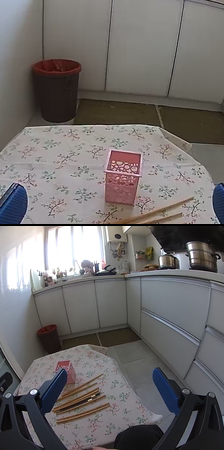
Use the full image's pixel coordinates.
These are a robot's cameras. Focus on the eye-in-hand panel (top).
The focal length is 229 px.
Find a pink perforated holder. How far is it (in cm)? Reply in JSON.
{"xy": [123, 181], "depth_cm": 45.6}
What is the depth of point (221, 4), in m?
1.118
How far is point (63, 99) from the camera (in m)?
1.165
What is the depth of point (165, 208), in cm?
48.9
